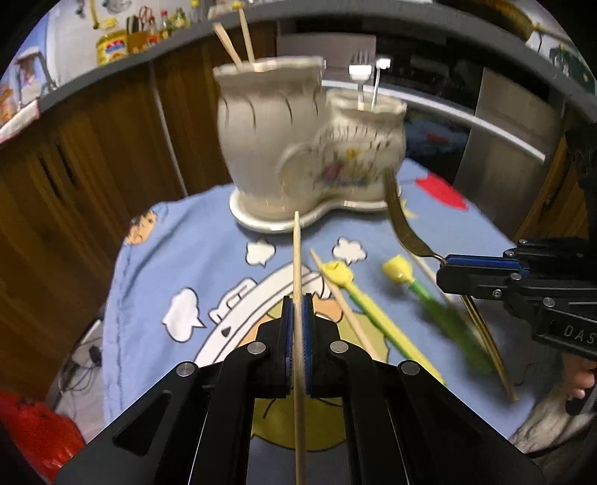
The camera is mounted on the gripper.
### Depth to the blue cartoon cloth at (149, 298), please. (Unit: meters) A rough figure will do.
0.17 meters

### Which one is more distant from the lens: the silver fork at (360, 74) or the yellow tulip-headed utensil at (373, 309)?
the silver fork

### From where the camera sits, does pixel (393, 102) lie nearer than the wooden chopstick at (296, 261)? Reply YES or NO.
NO

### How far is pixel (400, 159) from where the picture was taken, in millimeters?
188 millimeters

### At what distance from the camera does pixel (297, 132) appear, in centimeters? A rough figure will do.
14 centimeters

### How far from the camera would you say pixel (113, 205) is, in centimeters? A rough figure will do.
56 centimeters

